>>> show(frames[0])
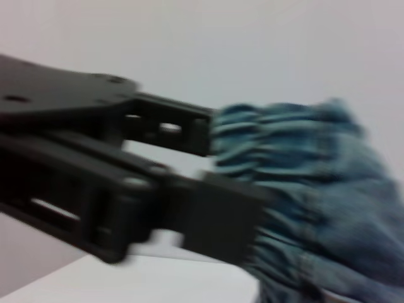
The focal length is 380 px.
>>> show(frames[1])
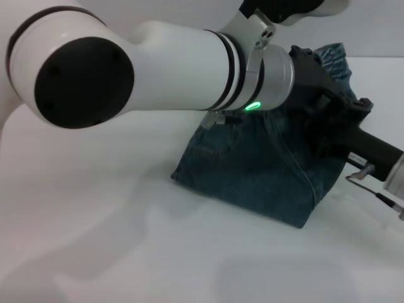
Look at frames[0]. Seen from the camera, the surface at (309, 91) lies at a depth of sixteen inches.
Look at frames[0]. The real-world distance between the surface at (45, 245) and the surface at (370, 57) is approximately twenty-nine inches.
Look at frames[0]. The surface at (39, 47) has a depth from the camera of twenty-six inches.
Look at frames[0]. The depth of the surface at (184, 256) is twenty-six inches.
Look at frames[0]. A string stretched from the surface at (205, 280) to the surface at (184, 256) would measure four inches.
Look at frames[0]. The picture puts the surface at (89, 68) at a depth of twenty-five inches.
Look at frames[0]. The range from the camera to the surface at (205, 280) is twenty-two inches.
